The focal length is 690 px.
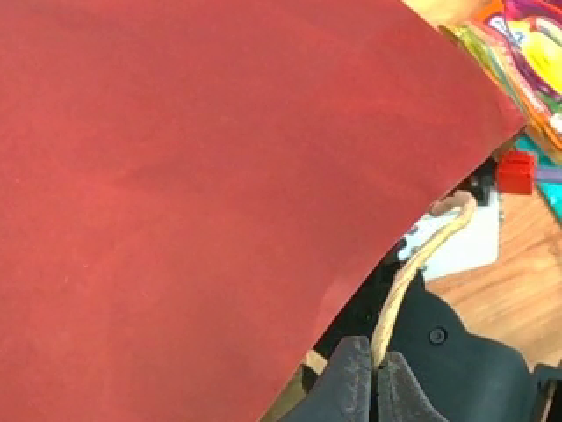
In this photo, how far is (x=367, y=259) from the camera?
24.5 centimetres

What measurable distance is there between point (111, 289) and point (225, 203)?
4.9 centimetres

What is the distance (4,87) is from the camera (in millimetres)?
264

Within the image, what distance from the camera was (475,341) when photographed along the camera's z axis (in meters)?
0.21

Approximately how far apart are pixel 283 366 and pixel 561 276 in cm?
28.6

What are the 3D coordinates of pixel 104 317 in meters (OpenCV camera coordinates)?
(-0.058, 0.036, 0.234)

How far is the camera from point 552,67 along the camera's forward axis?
1.491 feet

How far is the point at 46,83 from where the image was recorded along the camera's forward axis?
26.6 centimetres

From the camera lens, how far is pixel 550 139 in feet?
1.43

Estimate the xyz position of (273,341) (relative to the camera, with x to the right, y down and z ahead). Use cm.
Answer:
(-0.2, 4.4, 23.2)

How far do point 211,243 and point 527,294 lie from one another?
272 millimetres

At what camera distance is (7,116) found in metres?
0.26

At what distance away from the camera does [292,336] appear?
232mm

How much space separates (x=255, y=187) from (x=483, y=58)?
0.840ft

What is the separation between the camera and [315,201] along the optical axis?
254 millimetres

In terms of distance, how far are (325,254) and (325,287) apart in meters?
0.01

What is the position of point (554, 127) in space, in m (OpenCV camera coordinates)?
(0.178, -0.055, 0.435)
